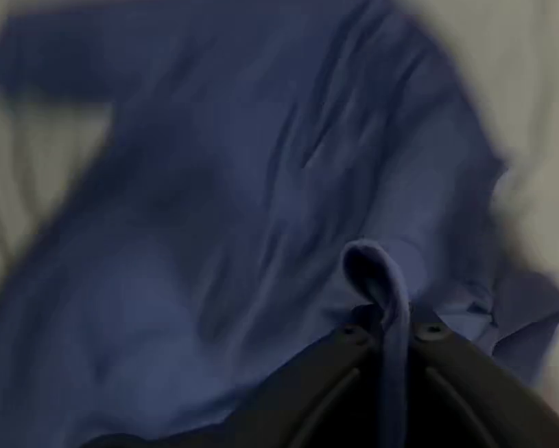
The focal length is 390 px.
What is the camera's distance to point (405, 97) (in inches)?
10.49

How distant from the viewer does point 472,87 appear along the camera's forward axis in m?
0.288

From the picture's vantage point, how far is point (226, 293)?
0.226 meters

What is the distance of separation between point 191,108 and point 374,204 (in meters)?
0.135

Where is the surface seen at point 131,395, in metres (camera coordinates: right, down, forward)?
(-0.087, 0.097, 0.205)

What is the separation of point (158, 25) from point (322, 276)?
204mm

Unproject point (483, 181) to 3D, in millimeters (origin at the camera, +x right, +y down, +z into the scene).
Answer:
(149, -28, 259)

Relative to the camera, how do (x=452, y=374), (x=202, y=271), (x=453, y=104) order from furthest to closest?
(x=453, y=104) > (x=202, y=271) > (x=452, y=374)

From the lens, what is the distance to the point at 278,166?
0.812ft

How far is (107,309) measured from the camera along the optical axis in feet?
0.693

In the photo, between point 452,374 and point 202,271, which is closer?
point 452,374

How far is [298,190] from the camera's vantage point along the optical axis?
246 mm

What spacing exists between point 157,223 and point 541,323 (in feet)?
0.900

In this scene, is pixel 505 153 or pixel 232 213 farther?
pixel 505 153

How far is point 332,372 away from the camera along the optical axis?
82 mm

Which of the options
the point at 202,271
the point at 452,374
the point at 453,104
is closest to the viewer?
the point at 452,374

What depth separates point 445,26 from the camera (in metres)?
0.301

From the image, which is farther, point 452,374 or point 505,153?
point 505,153

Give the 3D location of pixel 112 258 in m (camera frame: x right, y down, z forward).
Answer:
(-0.097, 0.022, 0.217)

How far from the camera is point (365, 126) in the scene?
261mm

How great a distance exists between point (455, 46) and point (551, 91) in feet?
0.387

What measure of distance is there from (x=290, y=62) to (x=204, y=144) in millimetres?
88
